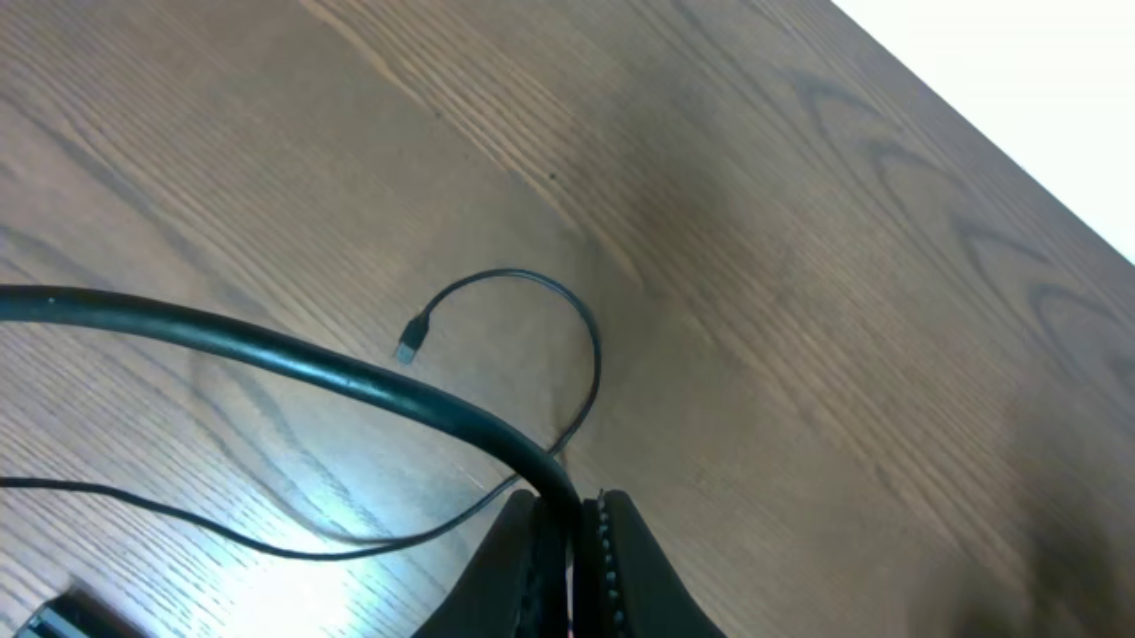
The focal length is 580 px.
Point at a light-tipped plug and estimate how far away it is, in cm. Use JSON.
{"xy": [415, 330], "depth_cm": 40.9}
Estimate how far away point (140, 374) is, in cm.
37.1
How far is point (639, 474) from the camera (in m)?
0.425
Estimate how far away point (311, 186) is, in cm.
41.4
